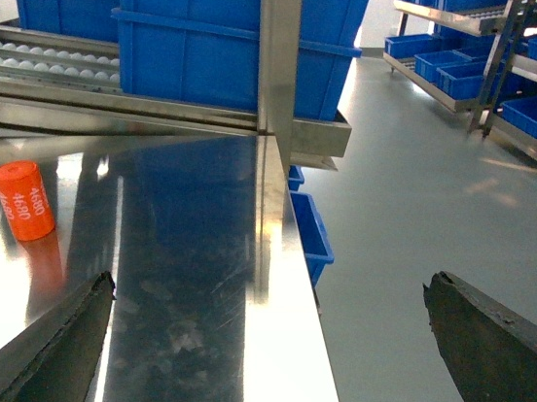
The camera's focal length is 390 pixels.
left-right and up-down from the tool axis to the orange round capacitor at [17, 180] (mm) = left: 247 and down: 125
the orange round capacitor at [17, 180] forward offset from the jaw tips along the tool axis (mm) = 289
